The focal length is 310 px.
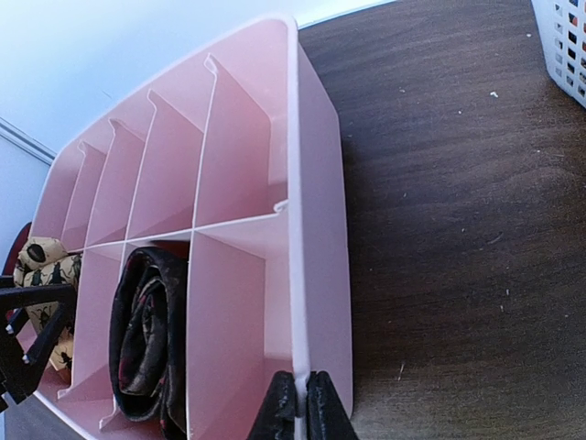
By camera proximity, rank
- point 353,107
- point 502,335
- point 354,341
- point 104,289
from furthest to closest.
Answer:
point 353,107
point 104,289
point 354,341
point 502,335

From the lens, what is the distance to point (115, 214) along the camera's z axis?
21.1 cm

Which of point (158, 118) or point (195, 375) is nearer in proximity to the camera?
point (195, 375)

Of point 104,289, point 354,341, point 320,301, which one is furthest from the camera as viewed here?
point 104,289

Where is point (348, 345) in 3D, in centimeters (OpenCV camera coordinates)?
(2.5, 6.2, 14.3)

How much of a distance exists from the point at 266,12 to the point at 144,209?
28.4 cm

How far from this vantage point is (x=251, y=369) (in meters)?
0.152

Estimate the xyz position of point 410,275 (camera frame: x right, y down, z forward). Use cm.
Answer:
(6.2, 3.1, 16.1)

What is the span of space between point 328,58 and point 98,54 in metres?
0.355

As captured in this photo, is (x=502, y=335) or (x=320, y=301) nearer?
(x=320, y=301)

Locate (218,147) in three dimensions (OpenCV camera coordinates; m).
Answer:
(-0.044, -0.039, 0.166)

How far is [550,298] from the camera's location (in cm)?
12.0

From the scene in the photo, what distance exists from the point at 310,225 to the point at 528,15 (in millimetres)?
288

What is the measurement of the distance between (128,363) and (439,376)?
0.160 metres

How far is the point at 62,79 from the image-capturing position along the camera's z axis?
38.9cm

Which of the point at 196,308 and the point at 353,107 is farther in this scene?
the point at 353,107

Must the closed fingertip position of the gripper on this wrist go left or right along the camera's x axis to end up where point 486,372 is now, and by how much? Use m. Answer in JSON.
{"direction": "right", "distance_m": 0.094}

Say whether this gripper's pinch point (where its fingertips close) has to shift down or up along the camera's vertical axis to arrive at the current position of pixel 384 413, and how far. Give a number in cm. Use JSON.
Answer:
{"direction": "down", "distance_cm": 4.8}

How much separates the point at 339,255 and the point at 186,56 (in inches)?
6.31

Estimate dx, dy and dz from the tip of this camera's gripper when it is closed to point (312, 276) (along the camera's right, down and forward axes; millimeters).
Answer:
(4, -35, 10)

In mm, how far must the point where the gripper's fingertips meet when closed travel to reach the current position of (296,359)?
16

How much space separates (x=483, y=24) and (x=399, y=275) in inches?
9.12

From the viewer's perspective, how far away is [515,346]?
4.75 inches

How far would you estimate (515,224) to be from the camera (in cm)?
14.4

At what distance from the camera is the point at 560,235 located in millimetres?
128

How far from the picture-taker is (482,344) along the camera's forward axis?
5.10 inches

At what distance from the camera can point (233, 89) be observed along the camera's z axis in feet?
0.617
